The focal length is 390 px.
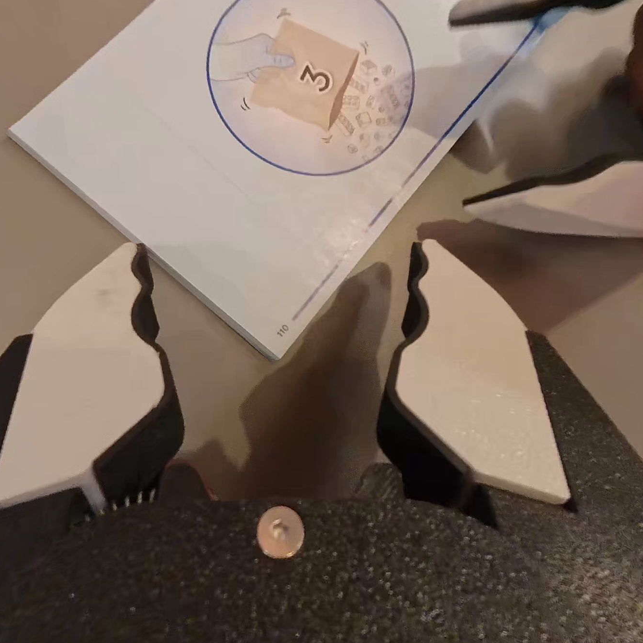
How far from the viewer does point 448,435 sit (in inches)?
2.80

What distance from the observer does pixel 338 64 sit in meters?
0.151

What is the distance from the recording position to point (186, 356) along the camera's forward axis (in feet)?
0.461

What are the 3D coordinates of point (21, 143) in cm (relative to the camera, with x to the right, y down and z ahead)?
(-10.9, -6.4, 12.2)

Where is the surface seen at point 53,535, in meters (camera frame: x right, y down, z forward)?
(-0.037, 0.028, 0.054)

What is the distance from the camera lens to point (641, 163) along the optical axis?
0.116 meters

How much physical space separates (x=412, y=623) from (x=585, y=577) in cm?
2.5

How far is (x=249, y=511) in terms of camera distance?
55mm

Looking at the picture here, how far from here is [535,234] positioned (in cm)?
17.8

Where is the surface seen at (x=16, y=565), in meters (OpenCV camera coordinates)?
(-0.040, 0.031, 0.051)

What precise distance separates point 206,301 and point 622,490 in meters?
0.119

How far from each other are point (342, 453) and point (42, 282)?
0.125 meters

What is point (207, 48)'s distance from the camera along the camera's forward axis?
13.7cm

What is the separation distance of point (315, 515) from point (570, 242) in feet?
0.589

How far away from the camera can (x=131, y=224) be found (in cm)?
13.3

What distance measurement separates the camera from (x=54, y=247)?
0.127m
